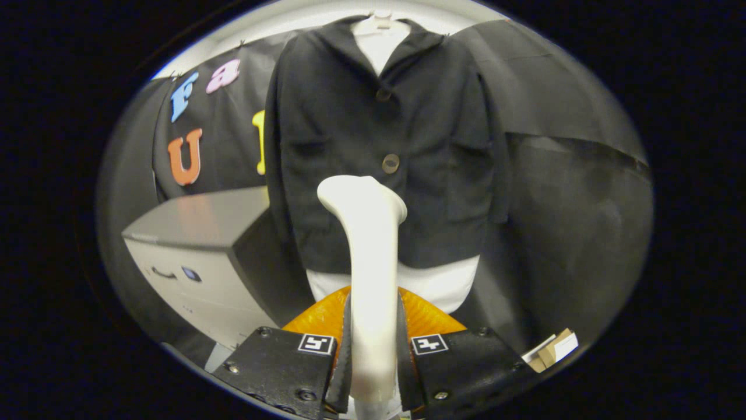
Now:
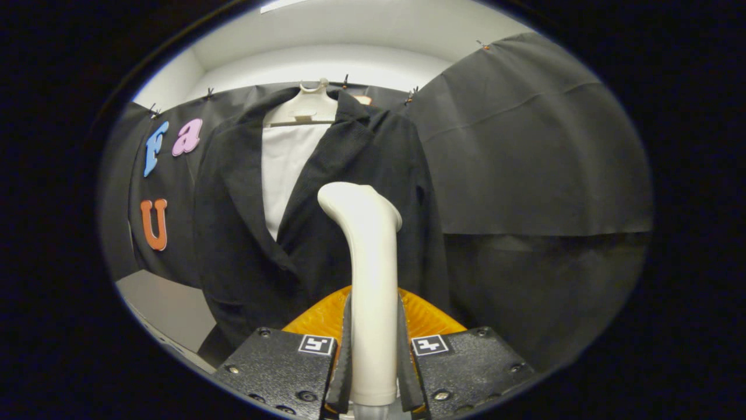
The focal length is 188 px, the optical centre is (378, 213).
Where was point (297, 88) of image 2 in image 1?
[365, 15]
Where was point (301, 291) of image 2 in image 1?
[401, 121]
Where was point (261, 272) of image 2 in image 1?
[364, 106]
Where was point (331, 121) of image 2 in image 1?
[406, 34]
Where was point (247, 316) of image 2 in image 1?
[335, 156]
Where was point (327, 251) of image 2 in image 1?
[425, 93]
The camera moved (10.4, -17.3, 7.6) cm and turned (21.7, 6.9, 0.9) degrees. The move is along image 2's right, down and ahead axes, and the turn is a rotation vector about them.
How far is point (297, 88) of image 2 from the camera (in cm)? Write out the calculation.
In image 1: (365, 15)
Lens distortion: too large to triangulate
Estimated depth ≈ 27.5 cm
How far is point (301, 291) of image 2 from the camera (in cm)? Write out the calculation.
In image 1: (401, 121)
Lens distortion: too large to triangulate
Estimated depth ≈ 21.5 cm
